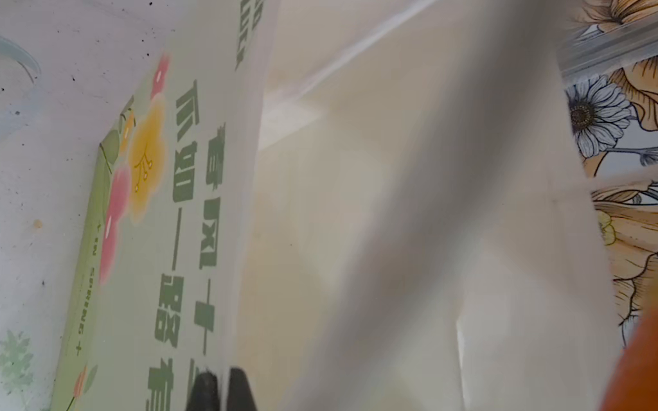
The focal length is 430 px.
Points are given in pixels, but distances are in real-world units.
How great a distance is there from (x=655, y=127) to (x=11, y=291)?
799 mm

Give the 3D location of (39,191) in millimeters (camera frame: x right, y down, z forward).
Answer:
(-208, -8, 275)

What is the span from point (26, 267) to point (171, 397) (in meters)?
0.23

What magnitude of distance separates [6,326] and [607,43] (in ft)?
2.72

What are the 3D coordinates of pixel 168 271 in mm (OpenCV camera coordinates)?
(-46, 18, 118)

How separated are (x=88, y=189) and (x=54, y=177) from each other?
0.03 m

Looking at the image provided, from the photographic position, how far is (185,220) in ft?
0.37

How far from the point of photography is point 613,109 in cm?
74.4

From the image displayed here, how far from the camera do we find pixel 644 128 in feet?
2.36

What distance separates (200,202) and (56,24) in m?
0.30

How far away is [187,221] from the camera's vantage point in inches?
4.40

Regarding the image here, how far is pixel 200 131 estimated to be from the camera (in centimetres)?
11.3

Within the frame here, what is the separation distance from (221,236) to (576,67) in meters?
0.81

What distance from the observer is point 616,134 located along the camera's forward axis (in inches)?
29.15

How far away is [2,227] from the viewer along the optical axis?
0.26m

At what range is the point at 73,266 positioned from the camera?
284 millimetres

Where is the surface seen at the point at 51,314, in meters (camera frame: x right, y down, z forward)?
(-0.189, 0.072, 0.270)

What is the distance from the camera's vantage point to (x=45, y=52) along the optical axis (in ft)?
0.95
